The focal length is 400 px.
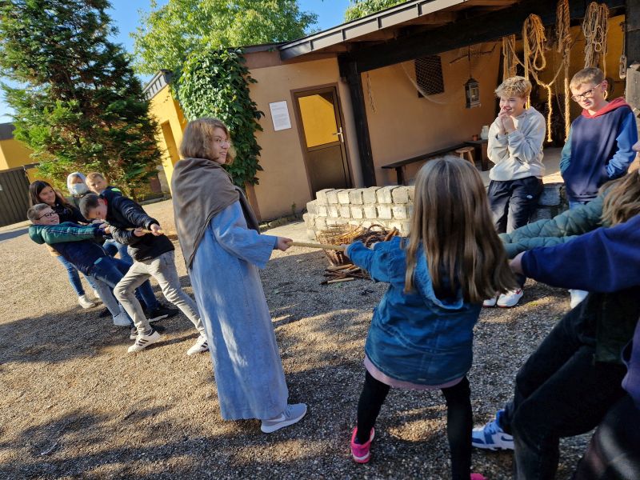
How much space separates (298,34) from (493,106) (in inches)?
728

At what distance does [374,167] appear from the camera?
29.1 ft

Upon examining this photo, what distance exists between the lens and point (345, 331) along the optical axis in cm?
355

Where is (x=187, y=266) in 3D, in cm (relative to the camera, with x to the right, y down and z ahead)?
(-80, 16, 241)

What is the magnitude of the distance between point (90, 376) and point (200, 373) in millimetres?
1135

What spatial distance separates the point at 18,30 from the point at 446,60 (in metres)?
9.00

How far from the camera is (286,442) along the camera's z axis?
7.80 feet

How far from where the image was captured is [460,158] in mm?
1498

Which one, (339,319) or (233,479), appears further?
(339,319)

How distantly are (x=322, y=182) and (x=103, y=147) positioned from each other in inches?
184

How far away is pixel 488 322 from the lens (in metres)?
3.28

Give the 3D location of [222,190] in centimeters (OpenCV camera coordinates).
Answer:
(-54, -27, 218)

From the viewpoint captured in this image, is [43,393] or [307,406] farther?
[43,393]

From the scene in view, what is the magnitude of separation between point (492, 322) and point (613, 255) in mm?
2299

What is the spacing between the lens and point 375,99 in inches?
345

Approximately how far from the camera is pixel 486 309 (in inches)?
137

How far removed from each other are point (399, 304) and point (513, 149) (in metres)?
2.34

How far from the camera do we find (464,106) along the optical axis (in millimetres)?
10062

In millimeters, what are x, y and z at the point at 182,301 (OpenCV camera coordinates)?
(-1212, 541, 3518)

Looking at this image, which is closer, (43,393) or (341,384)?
(341,384)

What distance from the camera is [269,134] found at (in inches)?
313

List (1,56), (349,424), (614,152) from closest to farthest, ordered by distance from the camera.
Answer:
(349,424) → (614,152) → (1,56)

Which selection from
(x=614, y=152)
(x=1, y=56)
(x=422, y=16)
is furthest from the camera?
(x=1, y=56)
